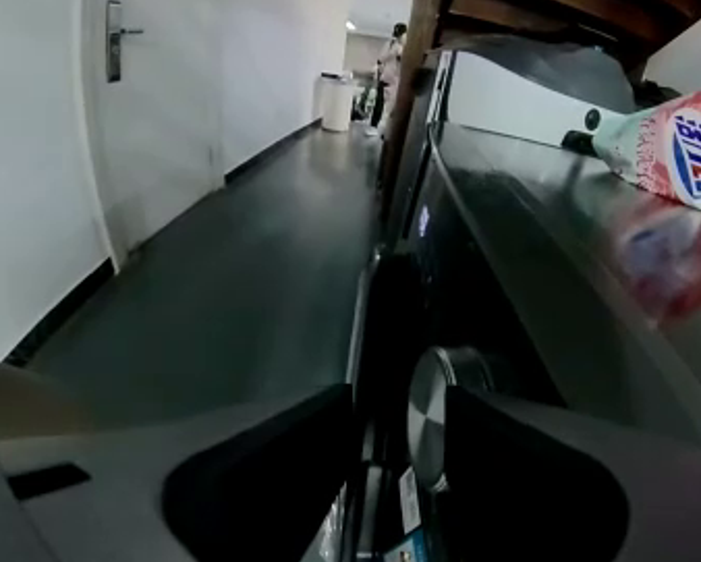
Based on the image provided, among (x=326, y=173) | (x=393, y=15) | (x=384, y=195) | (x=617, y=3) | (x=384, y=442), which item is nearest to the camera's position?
(x=384, y=442)

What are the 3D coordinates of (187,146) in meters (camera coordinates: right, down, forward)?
(-1.008, -0.783, 1.708)

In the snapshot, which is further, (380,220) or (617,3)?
(380,220)

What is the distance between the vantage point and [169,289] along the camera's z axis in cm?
133.1

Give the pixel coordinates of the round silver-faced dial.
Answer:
(426, 419)

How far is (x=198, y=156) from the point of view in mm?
1851

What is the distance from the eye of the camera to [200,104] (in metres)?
1.697

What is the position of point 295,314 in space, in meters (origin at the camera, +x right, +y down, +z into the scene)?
(-0.228, 0.139, 1.309)

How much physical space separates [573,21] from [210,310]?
234.8cm

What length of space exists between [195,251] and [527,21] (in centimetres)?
217.4

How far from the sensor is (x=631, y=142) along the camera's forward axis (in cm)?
31.6

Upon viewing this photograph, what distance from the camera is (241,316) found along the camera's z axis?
1263mm

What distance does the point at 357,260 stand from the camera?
1667 mm

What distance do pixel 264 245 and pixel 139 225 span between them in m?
0.665

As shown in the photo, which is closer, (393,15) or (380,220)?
(380,220)

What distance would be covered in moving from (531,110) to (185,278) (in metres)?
1.487

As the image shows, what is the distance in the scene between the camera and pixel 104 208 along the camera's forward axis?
3.986ft

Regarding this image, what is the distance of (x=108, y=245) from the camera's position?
50.53 inches
